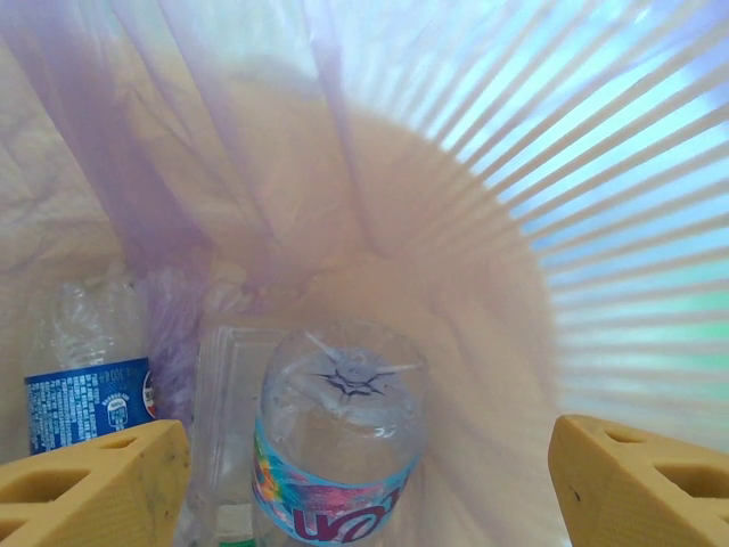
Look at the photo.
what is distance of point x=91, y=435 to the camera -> Roughly 0.215 metres
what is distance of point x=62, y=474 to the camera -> Roughly 0.071 metres
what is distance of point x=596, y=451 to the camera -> Roughly 0.076 metres
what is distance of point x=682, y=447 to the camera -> Roughly 0.074 metres
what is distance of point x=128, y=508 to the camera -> Roughly 0.073 metres
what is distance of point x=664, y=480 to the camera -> Roughly 0.065 metres
